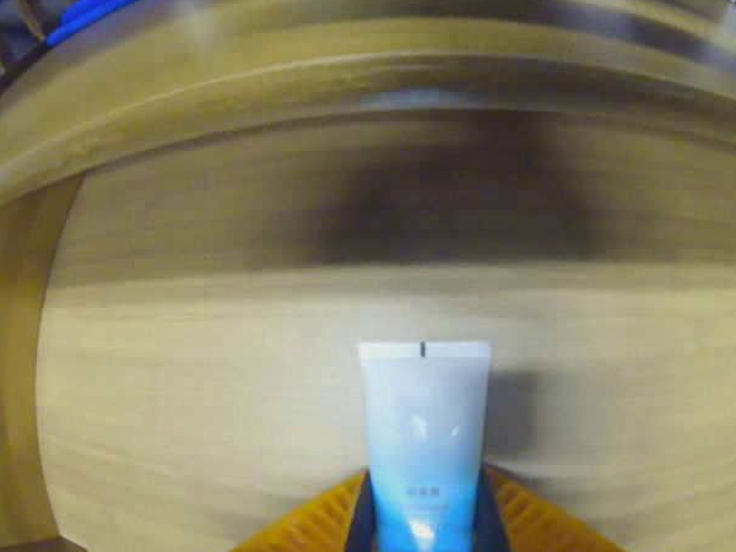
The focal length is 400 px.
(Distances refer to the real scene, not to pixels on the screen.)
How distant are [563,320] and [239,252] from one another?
151 millimetres

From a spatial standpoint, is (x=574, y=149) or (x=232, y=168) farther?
(x=232, y=168)

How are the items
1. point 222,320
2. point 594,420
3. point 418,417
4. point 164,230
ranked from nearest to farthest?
point 418,417 < point 594,420 < point 222,320 < point 164,230

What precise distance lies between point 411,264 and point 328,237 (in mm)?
41

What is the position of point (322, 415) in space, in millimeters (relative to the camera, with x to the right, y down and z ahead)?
(-20, 63, 150)

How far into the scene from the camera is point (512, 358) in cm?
14.6

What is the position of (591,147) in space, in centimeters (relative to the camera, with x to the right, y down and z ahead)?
(11.7, -8.5, 18.0)

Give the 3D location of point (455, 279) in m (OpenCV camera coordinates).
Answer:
(0.036, 0.001, 0.163)

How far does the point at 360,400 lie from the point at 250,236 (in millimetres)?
103

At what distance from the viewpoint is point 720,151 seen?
0.552 feet

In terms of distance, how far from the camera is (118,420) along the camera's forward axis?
160mm

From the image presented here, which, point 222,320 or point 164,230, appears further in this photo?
point 164,230

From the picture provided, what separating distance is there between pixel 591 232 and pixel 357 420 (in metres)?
0.141

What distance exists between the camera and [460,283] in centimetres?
16.2

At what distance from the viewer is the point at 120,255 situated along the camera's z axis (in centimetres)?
19.8

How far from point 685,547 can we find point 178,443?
0.253 meters

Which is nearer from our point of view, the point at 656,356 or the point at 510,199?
the point at 656,356

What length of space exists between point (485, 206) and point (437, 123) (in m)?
0.067

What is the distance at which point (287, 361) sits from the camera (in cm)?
16.1

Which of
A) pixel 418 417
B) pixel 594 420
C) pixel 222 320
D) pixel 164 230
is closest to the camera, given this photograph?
pixel 418 417

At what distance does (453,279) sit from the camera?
0.163 metres

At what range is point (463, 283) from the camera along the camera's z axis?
16.1 cm

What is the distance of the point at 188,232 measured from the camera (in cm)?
19.5
